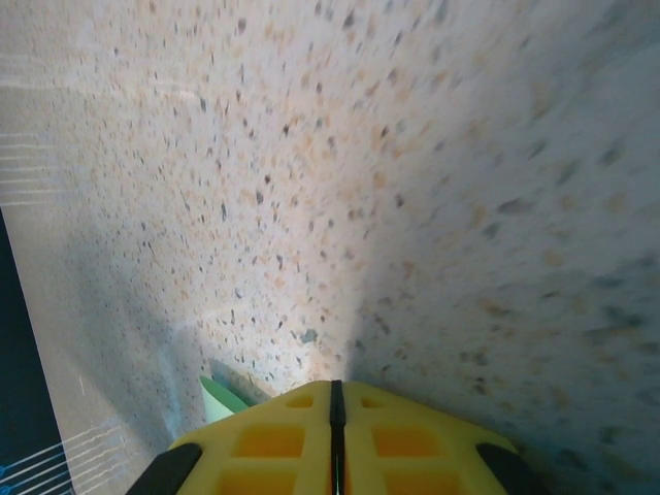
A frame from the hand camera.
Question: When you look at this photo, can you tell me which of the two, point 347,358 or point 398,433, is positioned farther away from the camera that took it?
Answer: point 347,358

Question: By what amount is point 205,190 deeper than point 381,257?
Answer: roughly 4.7 centimeters

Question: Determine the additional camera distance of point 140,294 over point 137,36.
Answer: roughly 5.7 centimeters

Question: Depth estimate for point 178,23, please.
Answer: roughly 11.8 centimeters

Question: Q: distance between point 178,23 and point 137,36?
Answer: roughly 3.3 centimeters

